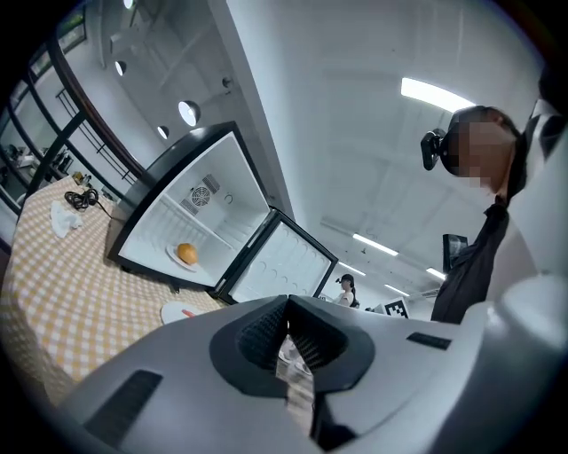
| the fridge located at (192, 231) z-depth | 536 mm |
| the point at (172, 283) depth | 343 mm |
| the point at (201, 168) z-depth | 463 mm |
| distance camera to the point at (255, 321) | 67 mm |
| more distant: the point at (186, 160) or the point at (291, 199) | The point at (291, 199) |
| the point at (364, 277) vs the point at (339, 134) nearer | The point at (339, 134) |
